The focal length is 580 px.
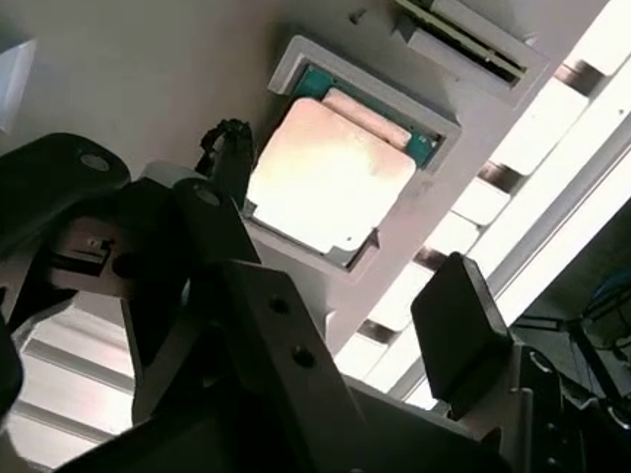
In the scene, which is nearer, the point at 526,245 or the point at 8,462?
the point at 8,462

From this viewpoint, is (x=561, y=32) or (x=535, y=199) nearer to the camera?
(x=561, y=32)

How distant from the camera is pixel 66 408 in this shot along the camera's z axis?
26.2 cm

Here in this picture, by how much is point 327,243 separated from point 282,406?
0.397 feet

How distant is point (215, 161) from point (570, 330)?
1132 mm

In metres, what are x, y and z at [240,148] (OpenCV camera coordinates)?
(-0.018, -0.021, 0.141)

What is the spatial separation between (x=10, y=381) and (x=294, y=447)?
0.109ft

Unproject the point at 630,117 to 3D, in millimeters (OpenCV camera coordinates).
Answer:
(104, -39, 192)

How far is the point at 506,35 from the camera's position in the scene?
0.15 meters

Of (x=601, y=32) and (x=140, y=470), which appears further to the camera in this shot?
(x=601, y=32)

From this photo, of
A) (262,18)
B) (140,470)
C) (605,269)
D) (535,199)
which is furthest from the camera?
(605,269)

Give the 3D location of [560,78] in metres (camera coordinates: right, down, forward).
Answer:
(0.078, -0.050, 0.186)

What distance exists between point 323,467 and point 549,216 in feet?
0.56

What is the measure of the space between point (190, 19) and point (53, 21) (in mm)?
41

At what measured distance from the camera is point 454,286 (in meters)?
0.15

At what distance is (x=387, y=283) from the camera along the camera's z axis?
21.7cm

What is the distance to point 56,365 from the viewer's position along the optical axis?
248mm

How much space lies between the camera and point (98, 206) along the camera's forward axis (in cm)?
10.1

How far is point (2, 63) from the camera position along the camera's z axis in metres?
0.16

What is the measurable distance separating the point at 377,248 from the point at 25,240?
0.418 ft

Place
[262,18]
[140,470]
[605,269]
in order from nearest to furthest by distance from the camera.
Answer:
[140,470] → [262,18] → [605,269]

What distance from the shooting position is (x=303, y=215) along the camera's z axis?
7.33 inches

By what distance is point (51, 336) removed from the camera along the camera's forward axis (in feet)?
0.79
